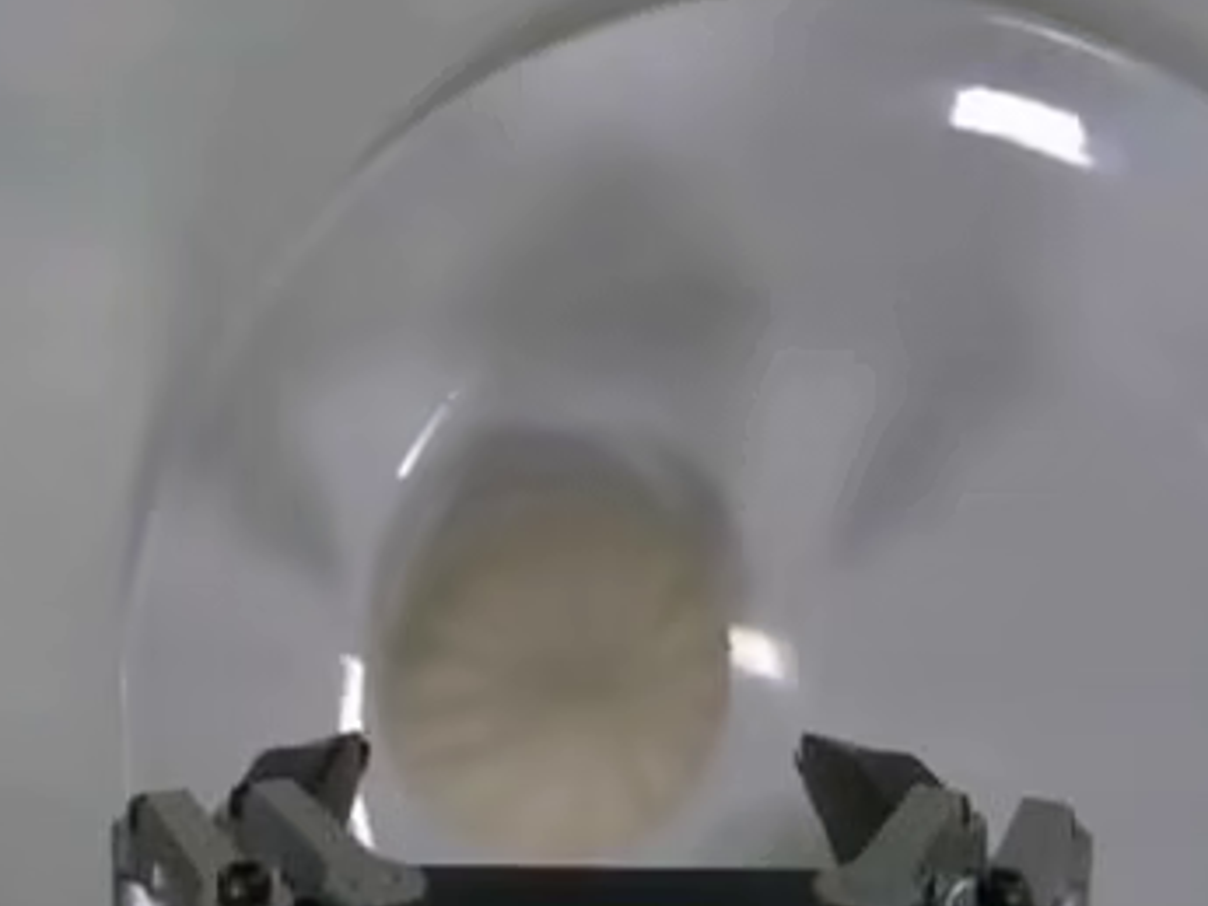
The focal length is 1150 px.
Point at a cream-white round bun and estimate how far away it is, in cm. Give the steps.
Location: (554, 648)
Endpoints: (379, 671), (726, 671)
Size in pixels = 726 − 379 = 347 px
True size ≈ 8.3 cm
Distance = focal length × true size / size in pixels = 1150 × 8.3 / 347 = 27.5 cm
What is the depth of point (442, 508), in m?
0.268
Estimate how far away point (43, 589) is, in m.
0.272
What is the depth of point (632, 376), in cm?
26.9
